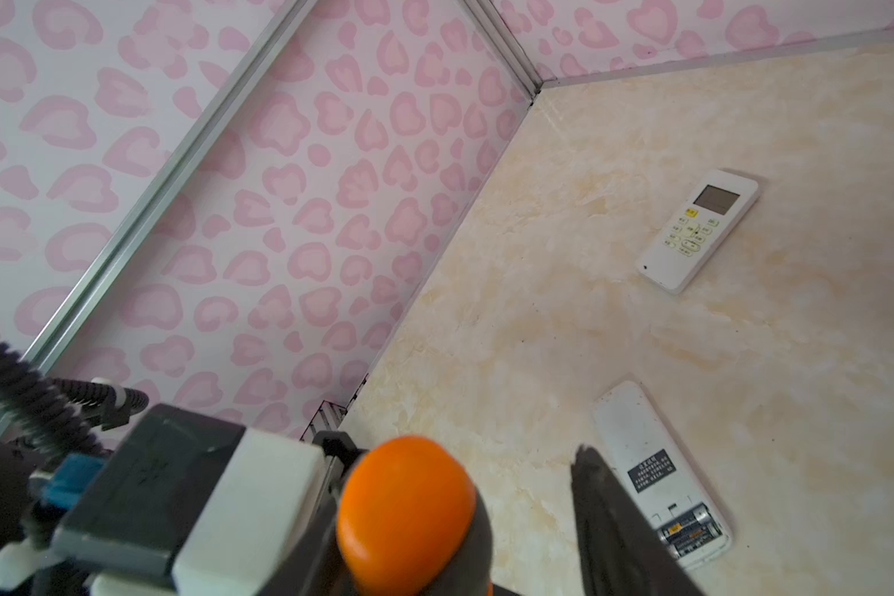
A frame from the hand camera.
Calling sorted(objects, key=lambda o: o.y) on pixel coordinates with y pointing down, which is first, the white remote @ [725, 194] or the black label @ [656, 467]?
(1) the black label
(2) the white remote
2
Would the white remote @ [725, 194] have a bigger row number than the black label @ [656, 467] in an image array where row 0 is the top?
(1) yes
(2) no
2
